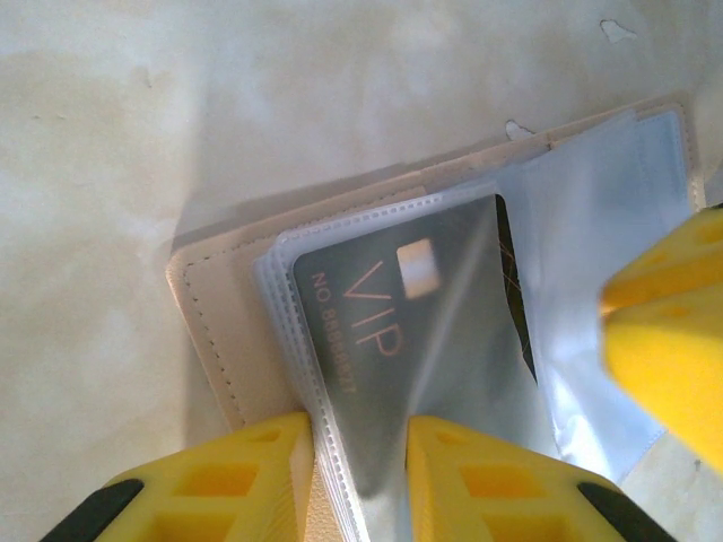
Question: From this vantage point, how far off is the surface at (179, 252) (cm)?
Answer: About 9 cm

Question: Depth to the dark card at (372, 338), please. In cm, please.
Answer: About 9 cm

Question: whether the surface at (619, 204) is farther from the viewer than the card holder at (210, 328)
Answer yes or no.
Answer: Yes

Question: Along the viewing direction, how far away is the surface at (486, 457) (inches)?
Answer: About 3 in

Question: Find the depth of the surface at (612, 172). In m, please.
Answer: About 0.13 m

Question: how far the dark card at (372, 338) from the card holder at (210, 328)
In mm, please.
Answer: About 32 mm

